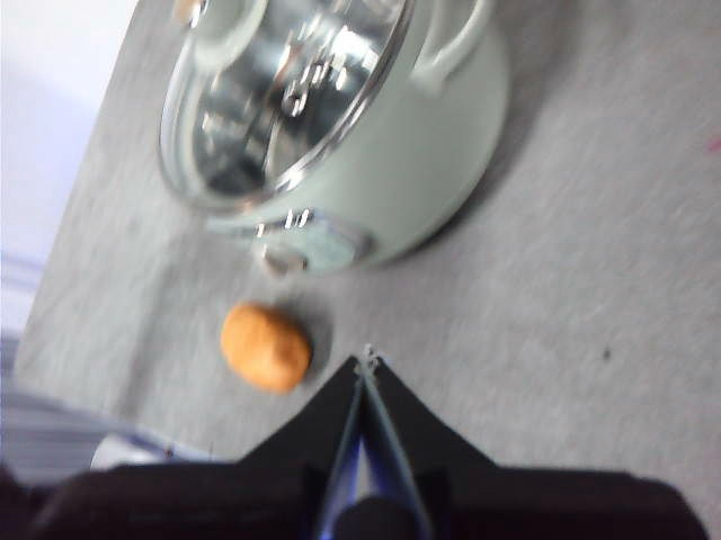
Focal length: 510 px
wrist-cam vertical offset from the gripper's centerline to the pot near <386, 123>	Up 4.6 cm
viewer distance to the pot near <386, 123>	27.9 cm
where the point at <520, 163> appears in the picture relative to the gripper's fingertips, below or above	Above
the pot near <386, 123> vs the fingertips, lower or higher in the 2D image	Higher
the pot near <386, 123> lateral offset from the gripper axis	Right 1.0 cm
